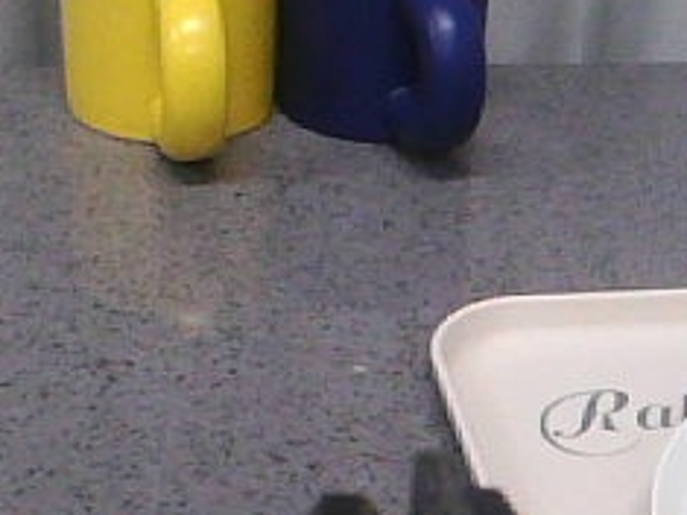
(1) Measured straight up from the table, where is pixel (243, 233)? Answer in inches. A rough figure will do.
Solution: 0 inches
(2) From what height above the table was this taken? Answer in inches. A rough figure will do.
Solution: 9 inches
